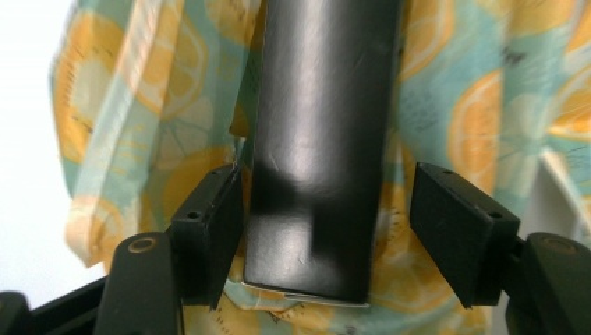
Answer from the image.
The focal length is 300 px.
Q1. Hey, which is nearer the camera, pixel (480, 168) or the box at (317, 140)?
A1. the box at (317, 140)

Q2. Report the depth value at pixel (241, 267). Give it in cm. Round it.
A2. about 10 cm

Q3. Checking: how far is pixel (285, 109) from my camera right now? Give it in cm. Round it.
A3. about 9 cm

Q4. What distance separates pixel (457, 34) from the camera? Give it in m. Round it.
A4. about 0.11 m

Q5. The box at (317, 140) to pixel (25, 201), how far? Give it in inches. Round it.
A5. about 9 in

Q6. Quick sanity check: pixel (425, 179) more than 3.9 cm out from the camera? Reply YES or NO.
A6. YES

